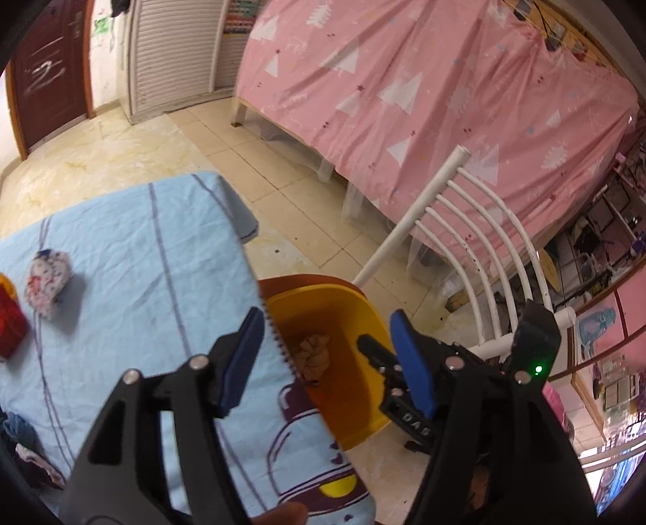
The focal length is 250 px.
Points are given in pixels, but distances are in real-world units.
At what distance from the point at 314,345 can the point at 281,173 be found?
4.057 ft

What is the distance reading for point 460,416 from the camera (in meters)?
0.05

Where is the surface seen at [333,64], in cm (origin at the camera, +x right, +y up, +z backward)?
(3.3, 98.6, -101.0)

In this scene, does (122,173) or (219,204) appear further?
(122,173)

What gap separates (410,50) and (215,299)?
4.136 feet

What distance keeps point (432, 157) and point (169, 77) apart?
196.5cm

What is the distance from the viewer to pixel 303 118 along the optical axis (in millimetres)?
1235

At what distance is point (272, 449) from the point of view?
0.455 feet

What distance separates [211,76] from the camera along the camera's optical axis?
1.57 m

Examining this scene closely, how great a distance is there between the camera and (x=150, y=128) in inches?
53.05

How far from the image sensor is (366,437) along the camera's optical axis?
24.7 cm

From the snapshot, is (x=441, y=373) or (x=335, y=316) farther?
(x=335, y=316)

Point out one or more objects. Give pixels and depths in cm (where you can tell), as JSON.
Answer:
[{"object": "blue tablecloth", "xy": [121, 263], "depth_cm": 17.4}, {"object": "pink curtain", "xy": [424, 81], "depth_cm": 85.3}, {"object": "yellow bin", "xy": [365, 323], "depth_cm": 39.0}, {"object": "crumpled brown paper", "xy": [313, 355], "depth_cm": 46.5}, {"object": "crumpled patterned wrapper", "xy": [47, 283]}]

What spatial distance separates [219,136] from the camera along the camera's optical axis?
1.50m

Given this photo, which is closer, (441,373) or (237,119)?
(441,373)

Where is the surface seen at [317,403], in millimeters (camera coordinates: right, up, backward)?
(-19, -299, -440)

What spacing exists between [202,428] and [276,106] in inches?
62.41

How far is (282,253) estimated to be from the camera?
116.2 cm
